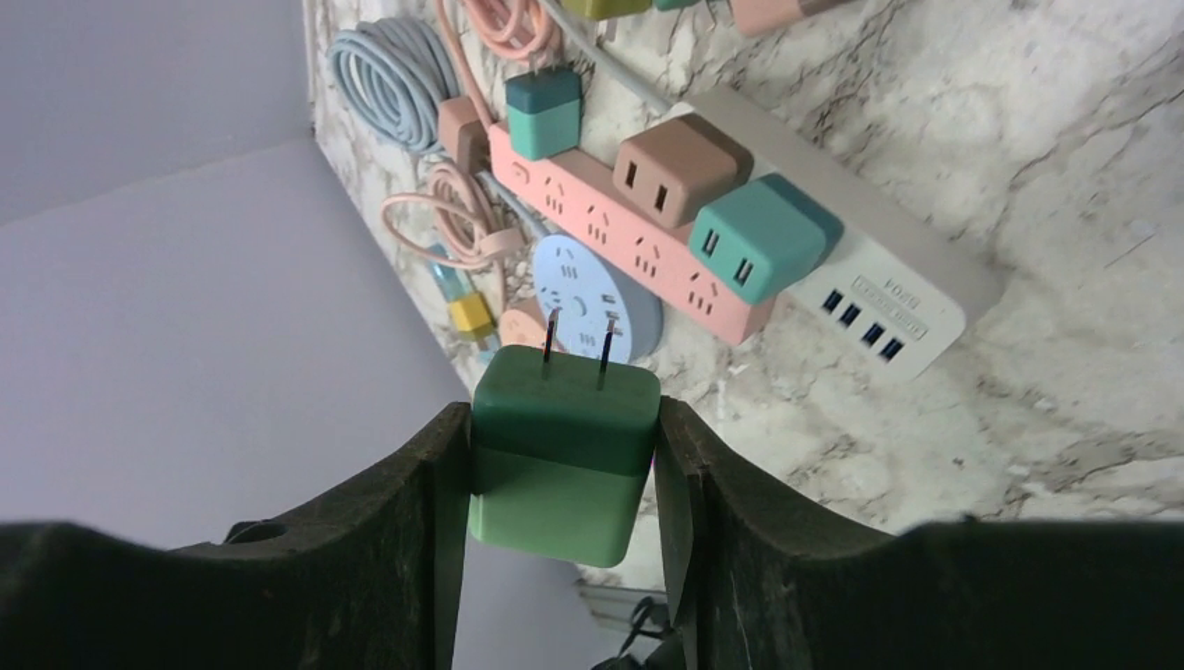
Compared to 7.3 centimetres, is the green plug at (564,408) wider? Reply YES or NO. NO
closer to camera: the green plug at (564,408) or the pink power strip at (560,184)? the green plug
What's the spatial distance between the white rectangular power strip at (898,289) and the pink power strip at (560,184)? 21.6 centimetres
